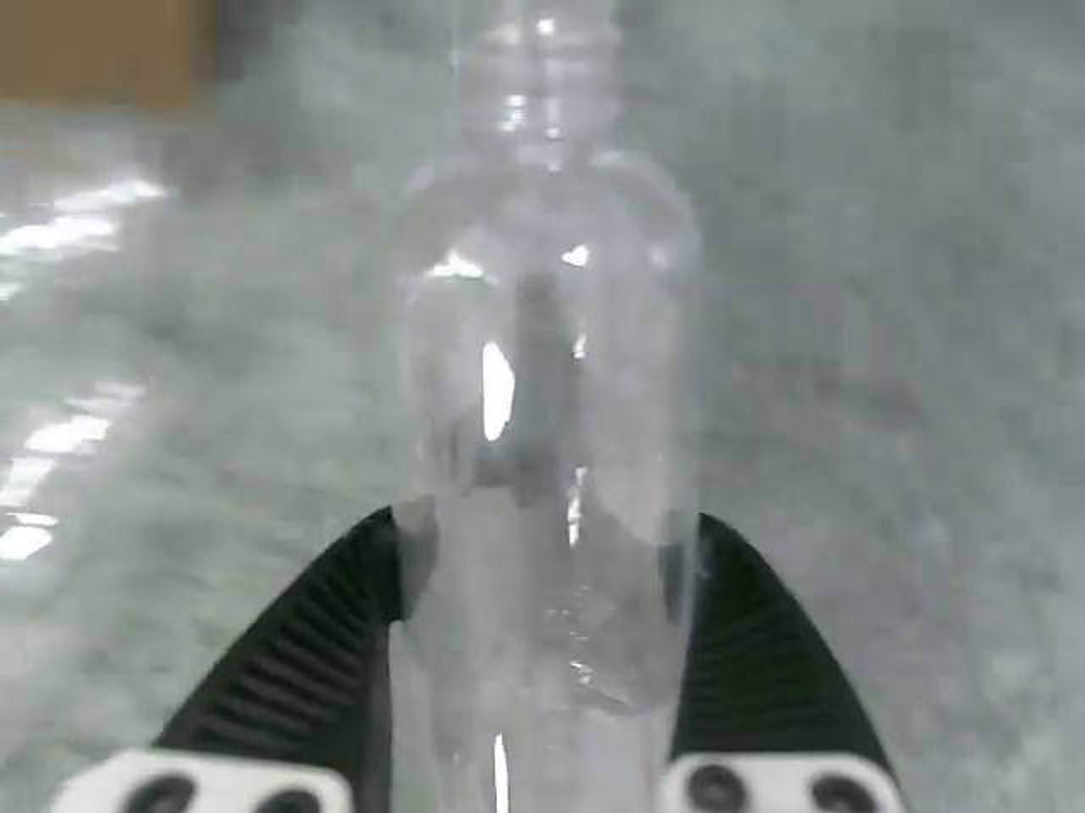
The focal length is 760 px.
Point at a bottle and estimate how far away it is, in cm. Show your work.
Pixel: (545, 254)
Opposite edges: (409, 406), (697, 406)
Span in pixels = 697 − 409 = 288 px
Actual span ≈ 4.4 cm
Distance from the camera = focal length × actual span ÷ span in pixels = 760 × 4.4 ÷ 288 = 11.6 cm
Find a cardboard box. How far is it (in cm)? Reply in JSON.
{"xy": [163, 43], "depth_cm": 9.1}
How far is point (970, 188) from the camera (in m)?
0.109
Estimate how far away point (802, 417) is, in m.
0.122
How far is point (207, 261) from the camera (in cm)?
11.6
